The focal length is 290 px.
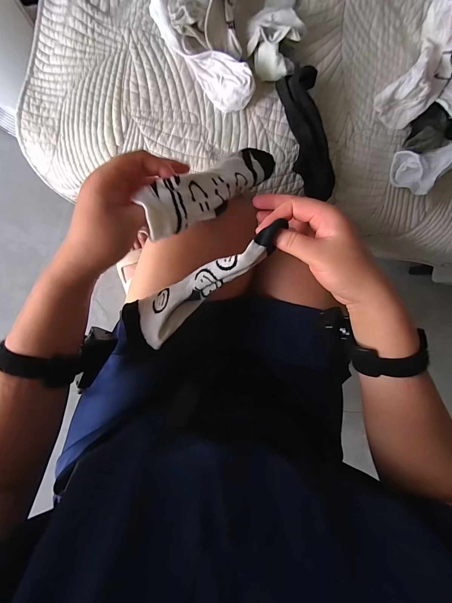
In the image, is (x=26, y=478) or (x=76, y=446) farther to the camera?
(x=76, y=446)

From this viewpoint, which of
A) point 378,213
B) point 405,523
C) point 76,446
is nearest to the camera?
point 405,523

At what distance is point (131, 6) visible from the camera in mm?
385

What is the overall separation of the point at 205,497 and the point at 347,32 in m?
0.580

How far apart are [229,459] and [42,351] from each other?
0.649 ft

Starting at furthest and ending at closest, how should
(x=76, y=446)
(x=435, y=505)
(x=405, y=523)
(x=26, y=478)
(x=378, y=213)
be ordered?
(x=378, y=213), (x=76, y=446), (x=26, y=478), (x=435, y=505), (x=405, y=523)

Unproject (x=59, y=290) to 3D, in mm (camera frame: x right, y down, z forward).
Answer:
(-154, -10, 270)

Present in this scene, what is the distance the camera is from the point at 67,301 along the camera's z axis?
28.1 cm

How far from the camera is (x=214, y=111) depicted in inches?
16.09

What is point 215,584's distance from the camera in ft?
0.565

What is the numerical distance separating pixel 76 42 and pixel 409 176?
1.649 ft

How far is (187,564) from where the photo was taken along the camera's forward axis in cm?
18.0

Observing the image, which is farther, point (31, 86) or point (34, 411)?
point (31, 86)

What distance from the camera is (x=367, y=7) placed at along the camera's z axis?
15.90 inches

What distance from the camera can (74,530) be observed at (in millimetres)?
200

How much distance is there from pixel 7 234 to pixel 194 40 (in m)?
0.678

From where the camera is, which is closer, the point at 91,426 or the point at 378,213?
the point at 91,426

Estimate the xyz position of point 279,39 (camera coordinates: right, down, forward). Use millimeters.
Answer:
(67, -328, 366)

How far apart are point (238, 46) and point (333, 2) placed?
5.83 inches

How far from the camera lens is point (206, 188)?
1.034 feet

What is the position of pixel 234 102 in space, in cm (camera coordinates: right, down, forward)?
(1.2, -26.9, 39.5)

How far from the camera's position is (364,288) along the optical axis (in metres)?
0.273

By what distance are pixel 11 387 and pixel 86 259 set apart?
13.4cm
